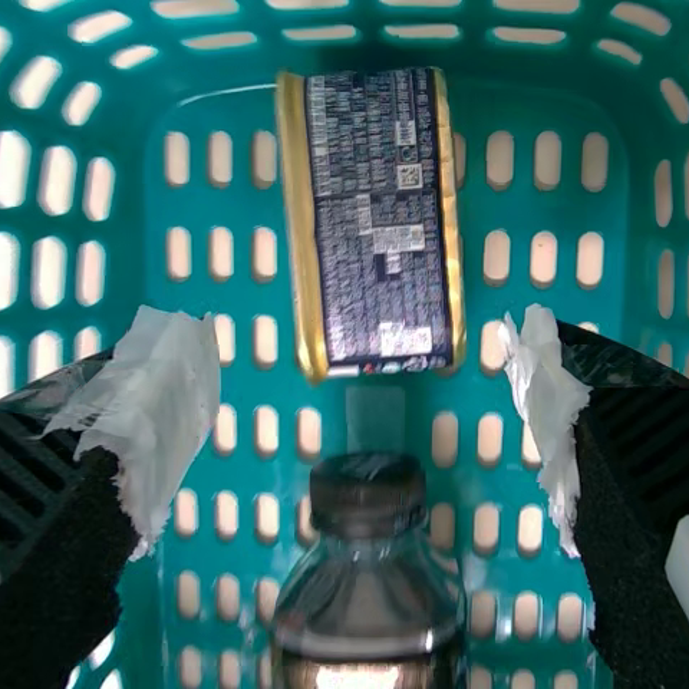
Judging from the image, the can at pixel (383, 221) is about 9 cm long.
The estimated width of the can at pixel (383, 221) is 5 cm.
